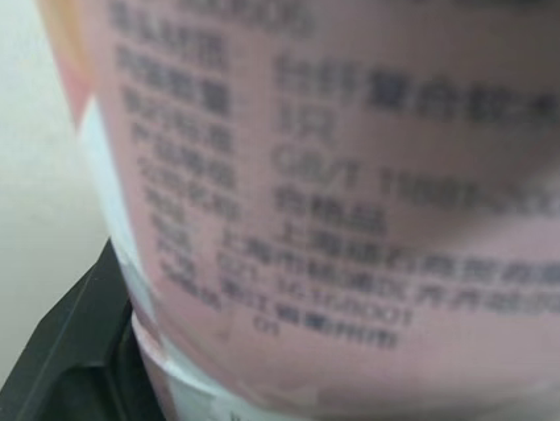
How far away does point <214, 78> sit from the point where this was shot?
(A) 6.5 cm
(B) 4.1 cm
(C) 10.1 cm
(D) 2.7 cm
-> B
What distance is point <492, 32> from the camera at?
(A) 1.5 cm
(B) 2.3 cm
(C) 3.5 cm
(D) 5.3 cm
-> C
quick q: point <96, 347> under 10 cm from the cam?
(A) Yes
(B) No
-> A
What's the camera depth reading for point <227, 172>?
(A) 4.6 cm
(B) 15.1 cm
(C) 8.3 cm
(D) 2.5 cm
-> A
Could you estimate how far point <357, 243> is from the camera?
(A) 9.9 cm
(B) 4.6 cm
-> B
